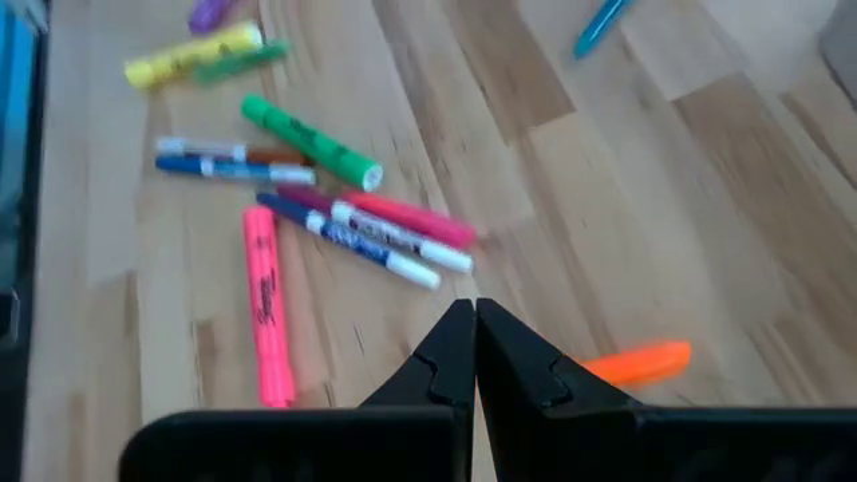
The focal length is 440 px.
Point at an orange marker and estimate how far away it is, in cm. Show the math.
Location: (642, 362)
Edge pixels: (633, 349), (643, 385)
Size in pixels = √((643 - 633)² + (385 - 349)²) = 37 px
Actual size ≈ 1.7 cm
Distance from the camera = focal length · actual size / size in pixels = 440 · 1.7 / 37 = 20.2 cm
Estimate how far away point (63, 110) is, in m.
0.387
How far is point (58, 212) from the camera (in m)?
0.345
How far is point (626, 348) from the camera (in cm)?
20.0
